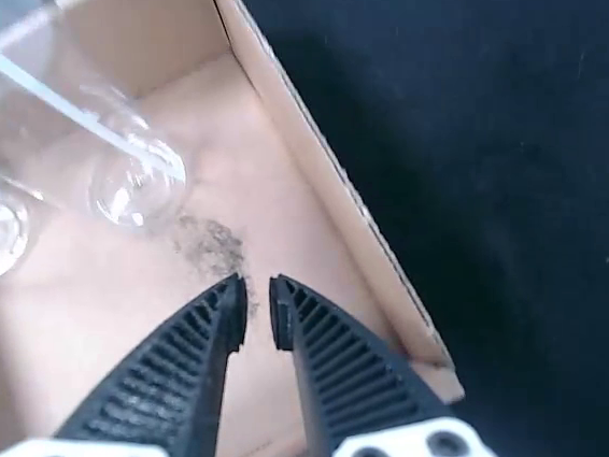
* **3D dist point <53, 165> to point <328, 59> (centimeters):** 11.0
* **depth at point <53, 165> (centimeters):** 18.2
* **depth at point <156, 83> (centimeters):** 18.6
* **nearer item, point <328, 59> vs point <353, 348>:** point <353, 348>
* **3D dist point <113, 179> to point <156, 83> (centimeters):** 4.0
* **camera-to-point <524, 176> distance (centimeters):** 16.4
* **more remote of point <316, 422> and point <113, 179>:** point <113, 179>
